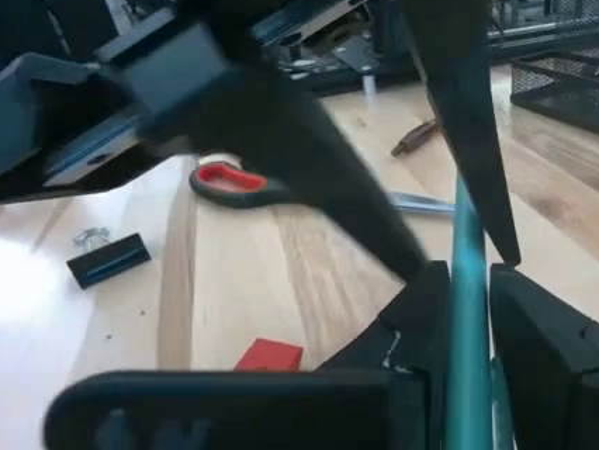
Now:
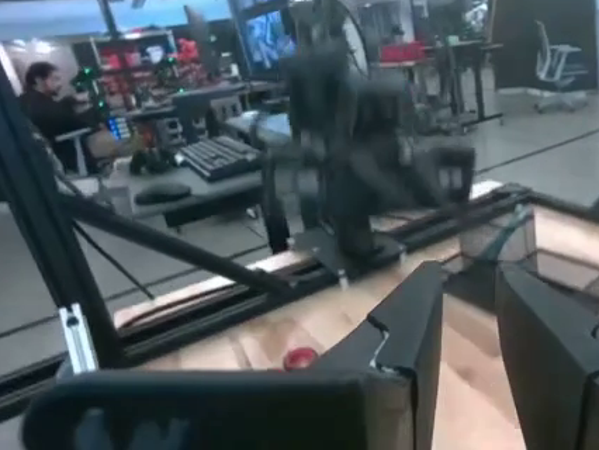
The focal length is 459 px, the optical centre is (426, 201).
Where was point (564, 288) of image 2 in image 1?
out of view
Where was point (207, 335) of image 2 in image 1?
hidden
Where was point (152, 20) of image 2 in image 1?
out of view
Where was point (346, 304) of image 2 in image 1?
[367, 110]
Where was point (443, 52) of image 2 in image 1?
out of view
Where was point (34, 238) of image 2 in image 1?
out of view
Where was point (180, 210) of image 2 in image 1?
hidden
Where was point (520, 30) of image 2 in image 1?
out of view
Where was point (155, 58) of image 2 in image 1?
out of view
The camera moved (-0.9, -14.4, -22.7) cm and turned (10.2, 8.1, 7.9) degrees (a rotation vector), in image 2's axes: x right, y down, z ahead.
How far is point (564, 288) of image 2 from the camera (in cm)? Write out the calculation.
In image 1: out of view, so can't triangulate
Depth ≈ 60.5 cm
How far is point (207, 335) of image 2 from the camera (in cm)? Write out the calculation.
In image 1: hidden, so can't triangulate
Depth ≈ 61.4 cm
